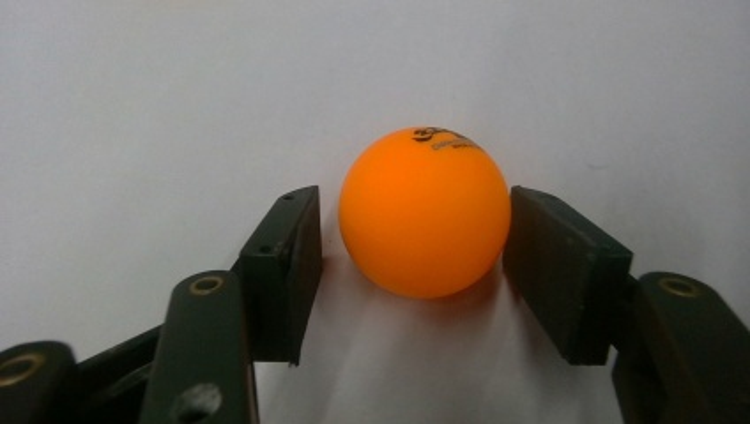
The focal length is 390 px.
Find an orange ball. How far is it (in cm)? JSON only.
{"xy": [425, 200], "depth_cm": 6.6}
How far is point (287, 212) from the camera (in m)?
0.083
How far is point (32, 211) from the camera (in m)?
0.117
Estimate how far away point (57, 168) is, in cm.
12.4
